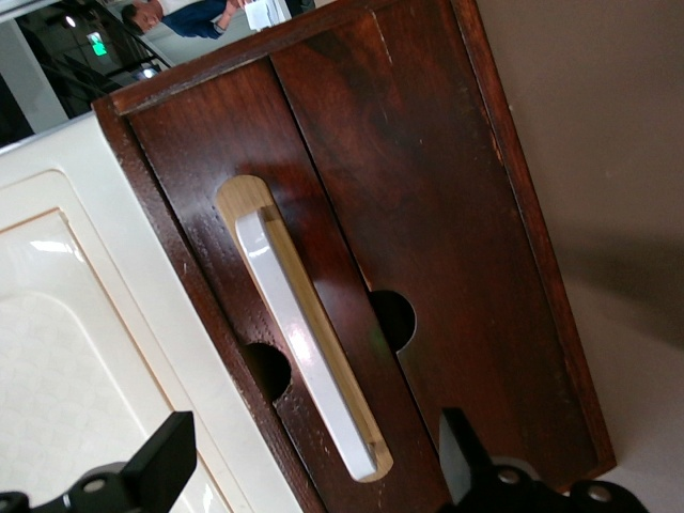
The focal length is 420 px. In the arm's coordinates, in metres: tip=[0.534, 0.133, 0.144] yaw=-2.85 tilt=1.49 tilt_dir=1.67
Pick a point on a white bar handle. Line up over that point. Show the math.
White bar handle: pixel (305, 353)
Going straight down, the gripper lands at: (663, 244)
Gap right in the image: about -0.010 m
Gap up in the image: about -0.052 m
Image right, in the arm's axes = (cos(yaw), sin(yaw)) = (cos(-2.85), sin(-2.85)) = (-0.958, -0.287)
Image up, in the arm's axes = (-sin(yaw), cos(yaw)) = (0.287, -0.958)
Move = gap right * image right + gap up * image up = -0.010 * (-0.958, -0.287) + (-0.052) * (0.287, -0.958) = (-0.005, 0.053) m
Target = tip + move = (0.534, 0.133) + (-0.005, 0.053) = (0.529, 0.186) m
Distance to move = sqrt((-0.005)^2 + 0.053^2) = 0.053 m
Already lined up (within 0.02 m)? 0.053 >= 0.02, so no
